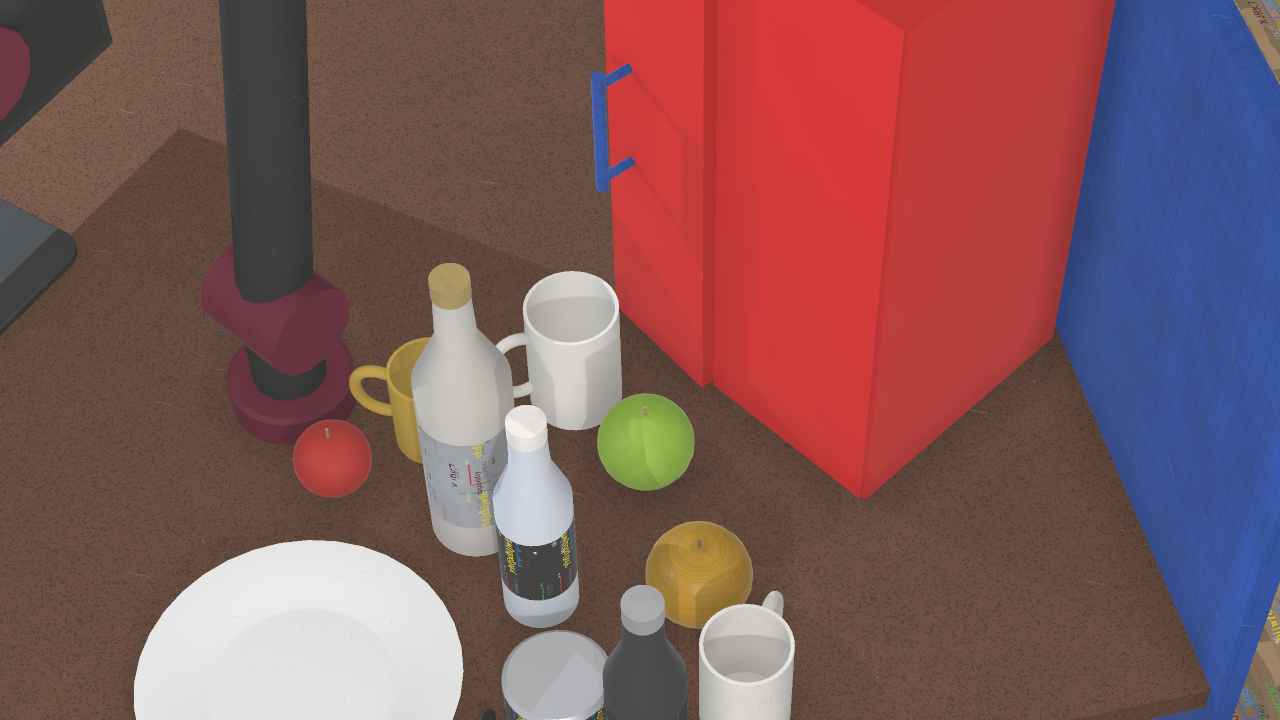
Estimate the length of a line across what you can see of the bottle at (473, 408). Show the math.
Real span ≈ 7.5 cm
Edges: (415, 414), (514, 404)
Apparent span = √((514 − 415)² + (414 − 404)²) = 100 px
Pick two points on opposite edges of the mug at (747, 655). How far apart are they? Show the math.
Real span ≈ 7.1 cm
Edges: (699, 655), (793, 655)
Apparent span = 793 − 699 = 94 px
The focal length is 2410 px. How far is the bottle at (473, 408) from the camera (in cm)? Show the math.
Depth = focal length × real span / apparent span = 2410 × 7.5 / 100 = 180.8 cm
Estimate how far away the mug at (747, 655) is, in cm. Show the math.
Depth = focal length × real span / apparent span = 2410 × 7.1 / 94 = 182.0 cm
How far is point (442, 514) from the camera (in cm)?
190.9
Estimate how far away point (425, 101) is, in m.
2.259
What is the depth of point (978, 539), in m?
1.943
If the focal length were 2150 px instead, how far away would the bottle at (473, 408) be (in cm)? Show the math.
Depth = focal length × real span / apparent span = 2150 × 7.5 / 100 = 161.2 cm
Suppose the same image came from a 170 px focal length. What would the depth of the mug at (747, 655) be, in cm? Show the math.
Depth = focal length × real span / apparent span = 170 × 7.1 / 94 = 12.8 cm
